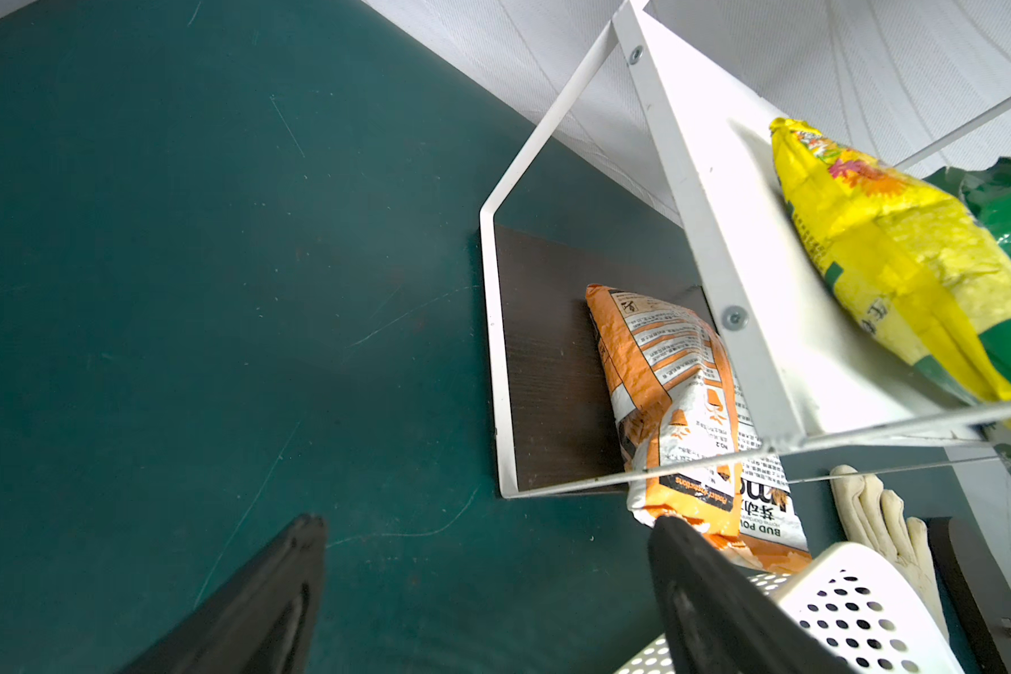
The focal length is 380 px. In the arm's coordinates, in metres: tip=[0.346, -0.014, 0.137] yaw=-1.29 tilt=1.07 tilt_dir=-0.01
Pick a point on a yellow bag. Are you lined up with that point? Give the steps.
Yellow bag: at (894, 251)
Spot straight below the gripper: (372, 549)
Gap right in the image: about 0.117 m
Gap up in the image: about 0.079 m
Image right, in the arm's axes = (cos(yaw), sin(yaw)) = (cos(-1.29), sin(-1.29)) = (0.277, -0.961)
Image up, in the arm's axes = (-sin(yaw), cos(yaw)) = (0.961, 0.277)
Move = gap right * image right + gap up * image up = 0.117 * (0.277, -0.961) + 0.079 * (0.961, 0.277) = (0.108, -0.091) m
New position = tip + move = (0.346, -0.014) + (0.108, -0.091) = (0.454, -0.105) m
Length of the move = sqrt(0.108^2 + (-0.091)^2) = 0.141 m
Lined up (within 0.02 m)? 0.141 >= 0.02, so no
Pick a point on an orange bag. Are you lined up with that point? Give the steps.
Orange bag: at (670, 394)
Spot straight below the gripper: (372, 549)
Gap right in the image: about 0.166 m
Gap up in the image: about 0.083 m
Image right, in the arm's axes = (cos(yaw), sin(yaw)) = (cos(-1.29), sin(-1.29)) = (0.277, -0.961)
Image up, in the arm's axes = (-sin(yaw), cos(yaw)) = (0.961, 0.277)
Move = gap right * image right + gap up * image up = 0.166 * (0.277, -0.961) + 0.083 * (0.961, 0.277) = (0.126, -0.137) m
New position = tip + move = (0.346, -0.014) + (0.126, -0.137) = (0.472, -0.151) m
Length of the move = sqrt(0.126^2 + (-0.137)^2) = 0.186 m
Lined up (within 0.02 m)? 0.186 >= 0.02, so no
